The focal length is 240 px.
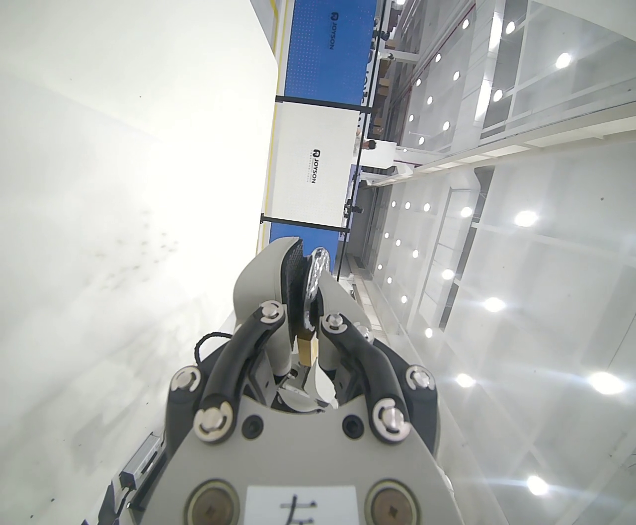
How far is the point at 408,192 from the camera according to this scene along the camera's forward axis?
11.307 m

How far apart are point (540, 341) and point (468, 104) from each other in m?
8.176

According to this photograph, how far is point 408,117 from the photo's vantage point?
11139 mm

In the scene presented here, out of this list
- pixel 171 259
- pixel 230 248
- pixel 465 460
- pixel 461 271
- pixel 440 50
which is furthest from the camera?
pixel 440 50

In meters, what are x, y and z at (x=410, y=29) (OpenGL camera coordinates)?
(4.708, 10.884, -10.273)

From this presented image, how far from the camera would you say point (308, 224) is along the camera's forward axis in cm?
310.7

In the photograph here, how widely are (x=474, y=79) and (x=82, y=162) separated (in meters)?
11.663

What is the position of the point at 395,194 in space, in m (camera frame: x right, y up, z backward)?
(4.361, 3.453, -11.882)

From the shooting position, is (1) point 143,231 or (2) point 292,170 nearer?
(1) point 143,231

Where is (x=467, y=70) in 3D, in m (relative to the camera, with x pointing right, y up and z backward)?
(5.867, 7.120, -8.206)

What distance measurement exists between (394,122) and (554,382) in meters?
11.659

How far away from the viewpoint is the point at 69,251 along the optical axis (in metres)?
0.154

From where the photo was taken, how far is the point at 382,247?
39.266 feet

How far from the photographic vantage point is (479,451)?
238.59 inches

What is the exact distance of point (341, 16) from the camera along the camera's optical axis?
7.608 ft

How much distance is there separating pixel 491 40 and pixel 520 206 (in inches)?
222.97

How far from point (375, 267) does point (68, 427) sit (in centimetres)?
1256.3

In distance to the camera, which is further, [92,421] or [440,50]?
[440,50]

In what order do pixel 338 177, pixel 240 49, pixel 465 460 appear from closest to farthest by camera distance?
pixel 240 49
pixel 338 177
pixel 465 460

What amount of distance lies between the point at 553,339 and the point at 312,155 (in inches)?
263.69

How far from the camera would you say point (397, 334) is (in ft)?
32.337

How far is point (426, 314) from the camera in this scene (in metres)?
9.385
